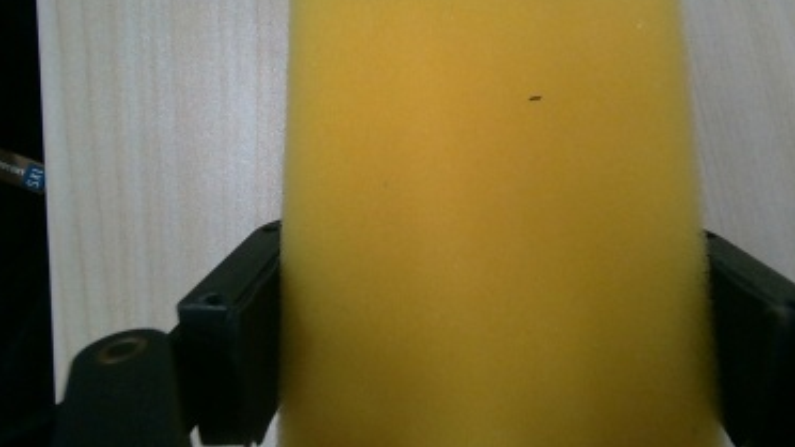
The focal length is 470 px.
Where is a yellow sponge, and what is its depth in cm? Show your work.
Position in the image: (494, 195)
Edge pixels: (285, 210), (697, 210)
Apparent size = 697 - 285 = 412 px
Actual size ≈ 6.3 cm
Depth = focal length · actual size / apparent size = 470 · 6.3 / 412 = 7.2 cm
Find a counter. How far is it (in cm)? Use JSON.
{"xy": [152, 112], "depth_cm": 11.6}
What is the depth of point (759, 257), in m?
0.11
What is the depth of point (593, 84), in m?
0.07
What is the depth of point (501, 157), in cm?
6.8
